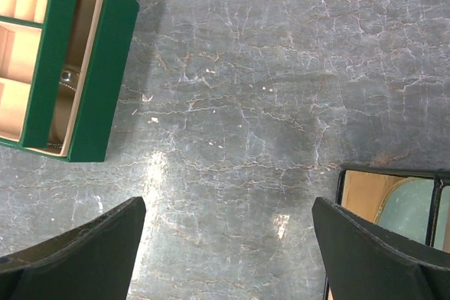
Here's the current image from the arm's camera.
The lateral offset of the green tan-lined jewelry box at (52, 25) from the gripper fingertips is 13.0 cm to the left.
Looking down the gripper's axis, the fingertips are behind the green tan-lined jewelry box by 13.9 cm.
